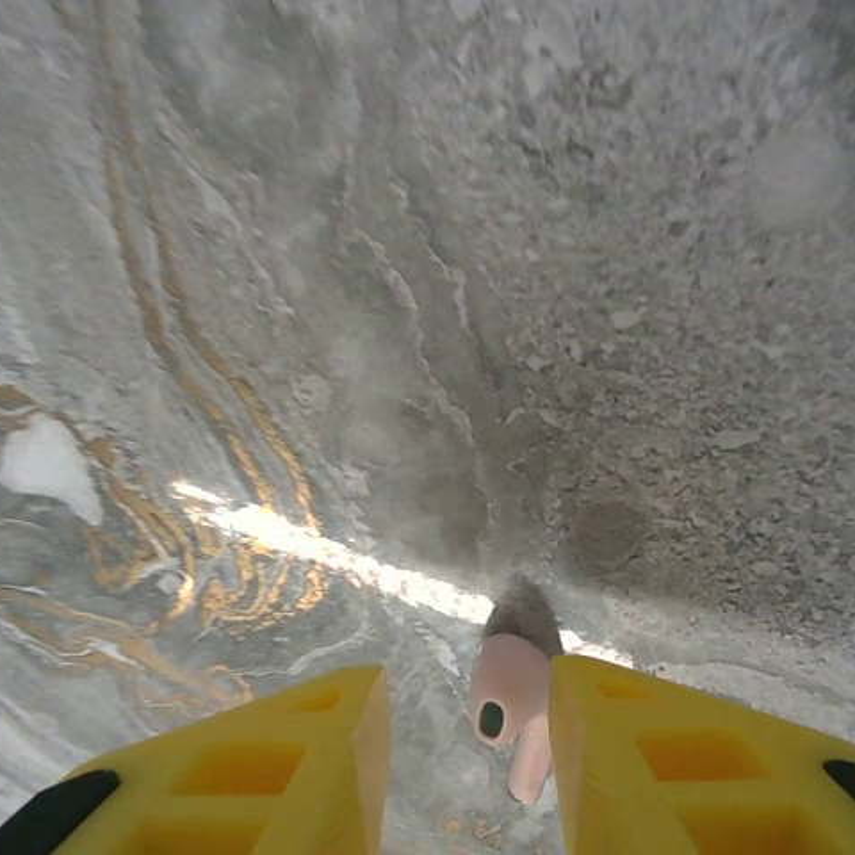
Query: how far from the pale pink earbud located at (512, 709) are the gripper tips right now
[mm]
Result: About 11 millimetres.
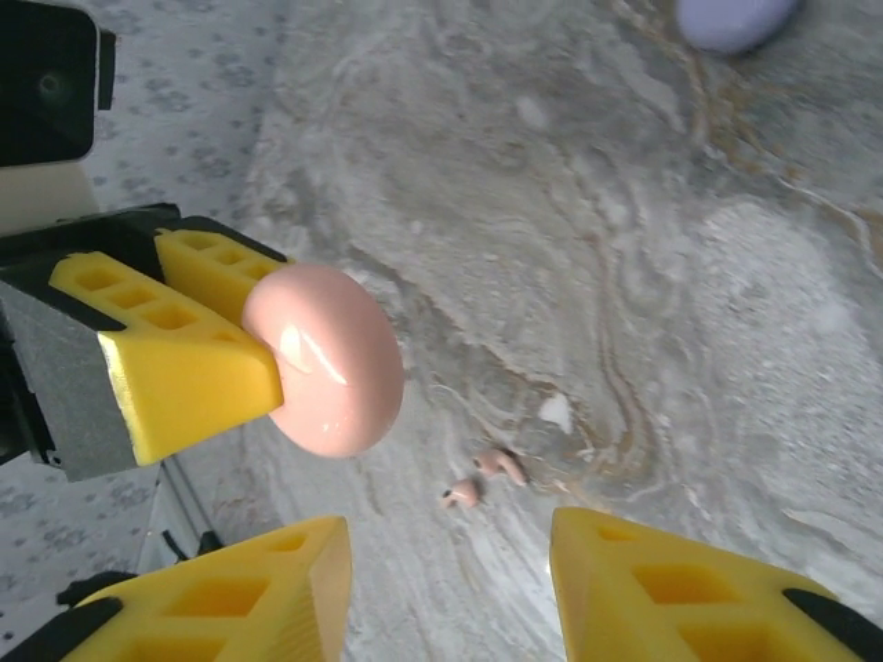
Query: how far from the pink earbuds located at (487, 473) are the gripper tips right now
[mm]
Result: About 209 millimetres.
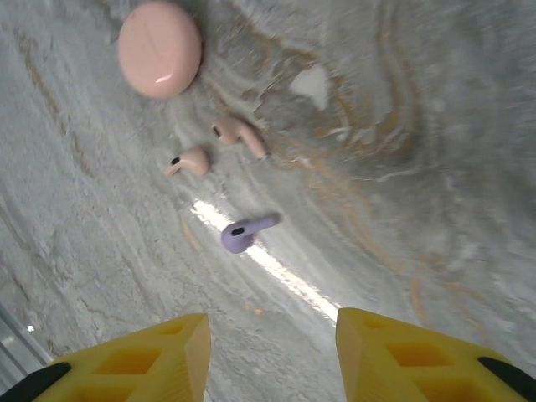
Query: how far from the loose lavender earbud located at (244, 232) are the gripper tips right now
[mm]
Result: About 82 millimetres.
